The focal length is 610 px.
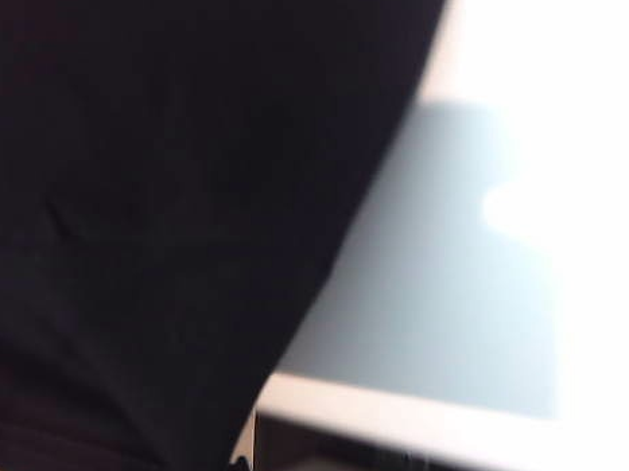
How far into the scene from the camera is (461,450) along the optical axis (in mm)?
203

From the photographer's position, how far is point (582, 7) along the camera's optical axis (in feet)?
0.61

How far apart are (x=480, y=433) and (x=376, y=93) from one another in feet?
0.39

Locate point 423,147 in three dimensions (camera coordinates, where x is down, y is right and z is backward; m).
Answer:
(-0.029, 0.036, -0.207)

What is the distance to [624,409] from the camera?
0.592ft

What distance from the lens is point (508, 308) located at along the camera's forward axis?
19.5 cm

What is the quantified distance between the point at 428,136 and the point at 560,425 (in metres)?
0.10

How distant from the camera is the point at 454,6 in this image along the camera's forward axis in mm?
205

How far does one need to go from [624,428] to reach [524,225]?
0.211ft

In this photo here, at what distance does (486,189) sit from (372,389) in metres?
0.08

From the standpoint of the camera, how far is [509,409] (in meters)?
0.20

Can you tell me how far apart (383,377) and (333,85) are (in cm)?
10.5

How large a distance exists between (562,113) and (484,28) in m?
0.04

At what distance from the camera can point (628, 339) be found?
180mm

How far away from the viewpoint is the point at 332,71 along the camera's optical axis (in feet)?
0.73

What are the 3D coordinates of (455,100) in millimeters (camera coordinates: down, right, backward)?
(-44, 46, -202)

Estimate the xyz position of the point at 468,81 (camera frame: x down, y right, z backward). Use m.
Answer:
(-0.049, 0.049, -0.200)

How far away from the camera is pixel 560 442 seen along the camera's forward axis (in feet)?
0.62
